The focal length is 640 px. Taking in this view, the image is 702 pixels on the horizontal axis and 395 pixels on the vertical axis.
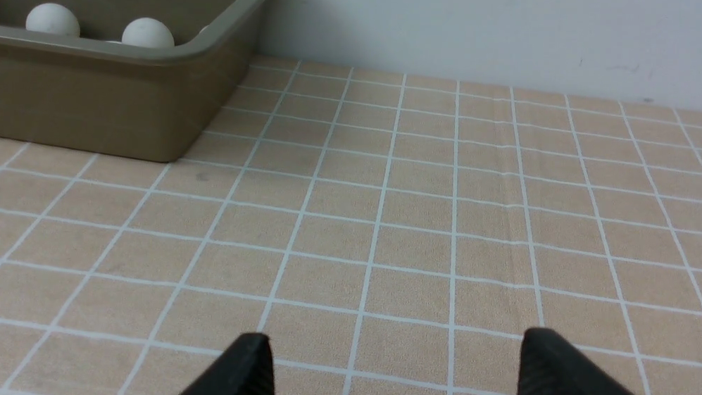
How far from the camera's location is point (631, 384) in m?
0.309

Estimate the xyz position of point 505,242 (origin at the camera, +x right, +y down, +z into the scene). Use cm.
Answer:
(9.7, 2.8, 39.7)

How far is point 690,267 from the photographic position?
1.273ft

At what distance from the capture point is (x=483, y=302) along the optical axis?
1.150 ft

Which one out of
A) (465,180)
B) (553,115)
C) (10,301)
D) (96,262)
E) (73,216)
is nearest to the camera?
(10,301)

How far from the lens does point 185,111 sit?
419 mm

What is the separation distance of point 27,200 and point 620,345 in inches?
13.85

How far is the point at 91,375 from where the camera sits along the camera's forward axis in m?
0.294

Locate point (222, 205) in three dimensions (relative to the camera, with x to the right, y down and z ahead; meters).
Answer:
(-0.081, 0.005, 0.407)

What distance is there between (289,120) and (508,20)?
0.213m

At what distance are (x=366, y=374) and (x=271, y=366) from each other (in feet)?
0.658

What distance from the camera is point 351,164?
18.08 inches

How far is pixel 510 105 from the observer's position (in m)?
0.555

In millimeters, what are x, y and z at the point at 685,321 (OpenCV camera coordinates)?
(186, 69, 348)

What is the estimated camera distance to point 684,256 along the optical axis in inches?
15.58

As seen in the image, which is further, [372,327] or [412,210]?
[412,210]

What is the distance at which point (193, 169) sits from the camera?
439 millimetres

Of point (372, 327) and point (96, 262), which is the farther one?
point (96, 262)

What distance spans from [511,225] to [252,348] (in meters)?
0.329

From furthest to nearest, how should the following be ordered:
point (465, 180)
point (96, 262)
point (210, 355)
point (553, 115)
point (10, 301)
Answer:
1. point (553, 115)
2. point (465, 180)
3. point (96, 262)
4. point (10, 301)
5. point (210, 355)

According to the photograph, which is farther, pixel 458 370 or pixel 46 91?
pixel 46 91

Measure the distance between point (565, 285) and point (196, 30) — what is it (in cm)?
38.6

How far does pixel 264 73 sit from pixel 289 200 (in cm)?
19.6
